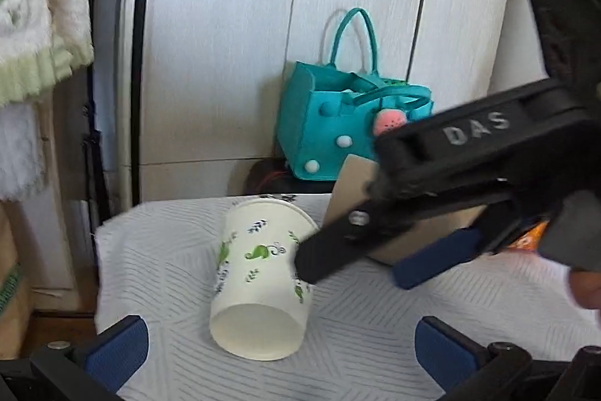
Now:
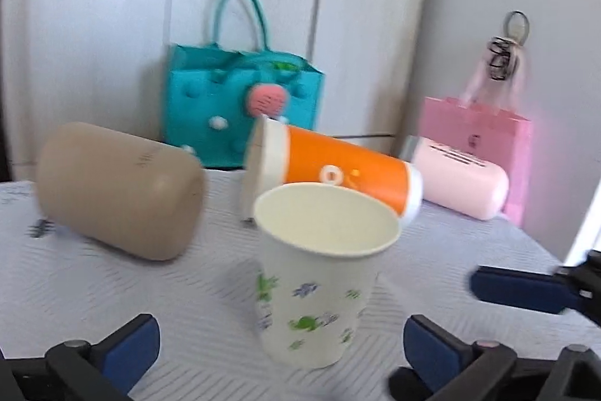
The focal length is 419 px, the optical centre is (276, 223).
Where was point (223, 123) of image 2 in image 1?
[348, 141]
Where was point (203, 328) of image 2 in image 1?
[480, 326]
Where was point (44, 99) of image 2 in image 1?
[164, 103]
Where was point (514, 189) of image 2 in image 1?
hidden
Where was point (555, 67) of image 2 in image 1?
out of view
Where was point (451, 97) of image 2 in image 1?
hidden
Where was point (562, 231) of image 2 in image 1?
out of view
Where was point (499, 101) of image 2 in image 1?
hidden
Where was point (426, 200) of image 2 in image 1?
hidden
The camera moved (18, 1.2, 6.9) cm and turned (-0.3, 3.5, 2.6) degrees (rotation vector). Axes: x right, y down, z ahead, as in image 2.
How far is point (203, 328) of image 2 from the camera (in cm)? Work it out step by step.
Match in image 1: (480, 326)
Lens distortion: too large to triangulate
Depth by eye ≈ 22.4 cm
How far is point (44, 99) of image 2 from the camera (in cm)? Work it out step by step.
Match in image 1: (164, 103)
Lens distortion: too large to triangulate
Depth by eye ≈ 72.9 cm
